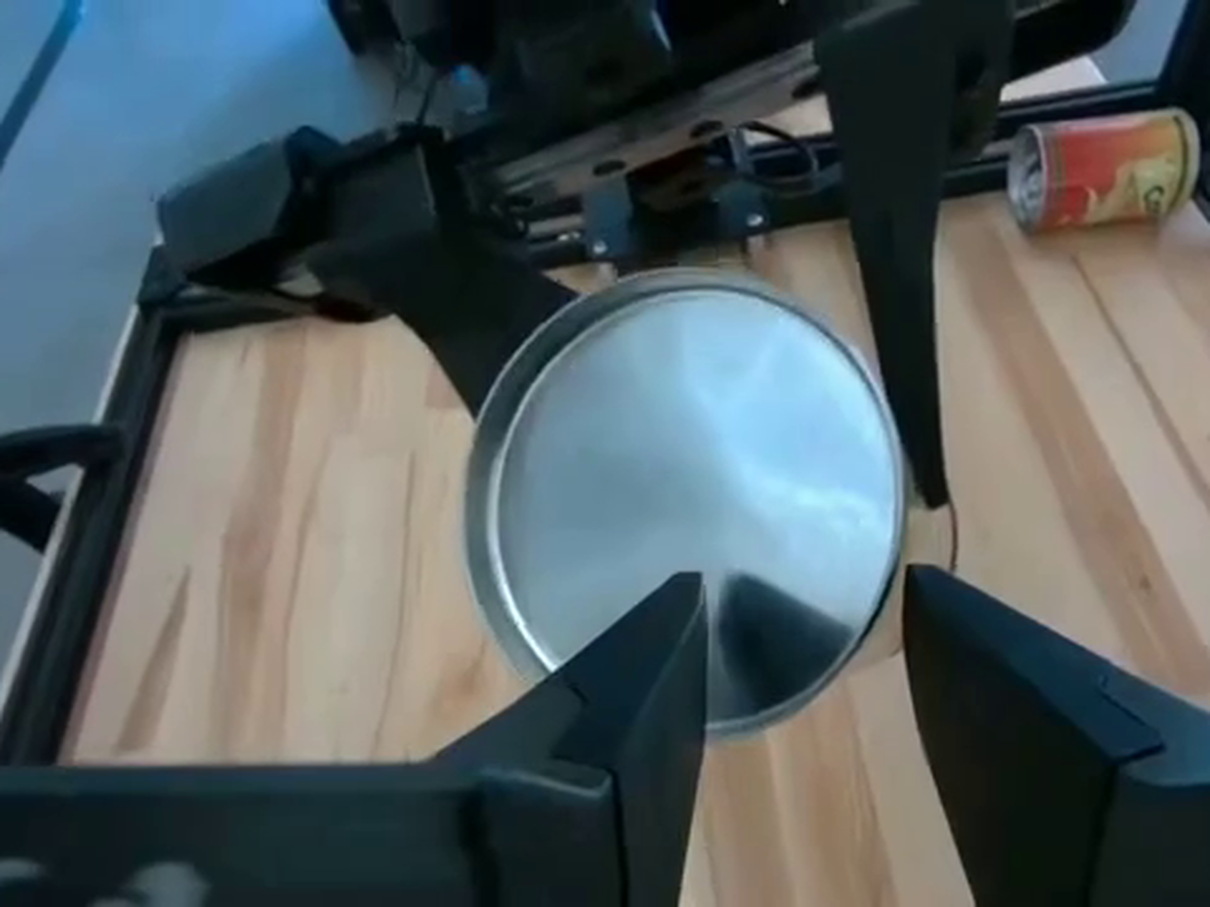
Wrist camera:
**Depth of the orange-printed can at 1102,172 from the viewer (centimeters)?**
~52.1cm

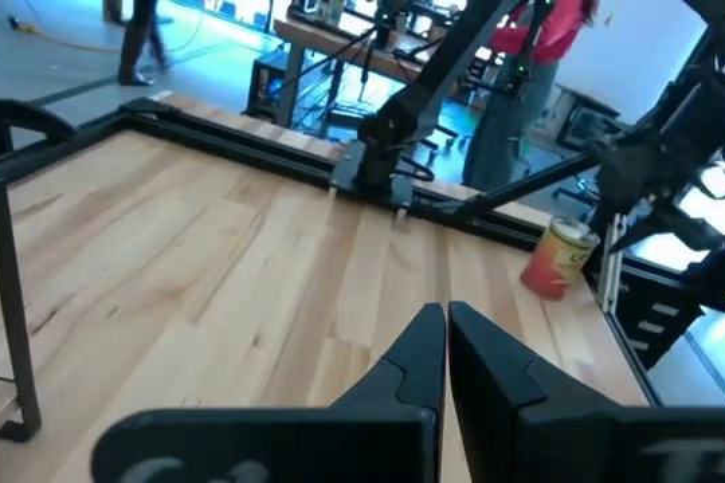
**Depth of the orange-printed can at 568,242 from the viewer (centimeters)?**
~55.6cm

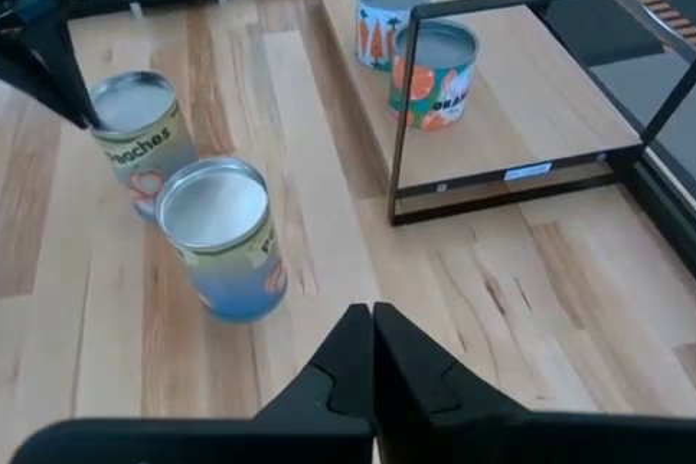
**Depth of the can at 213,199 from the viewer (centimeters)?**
~28.4cm

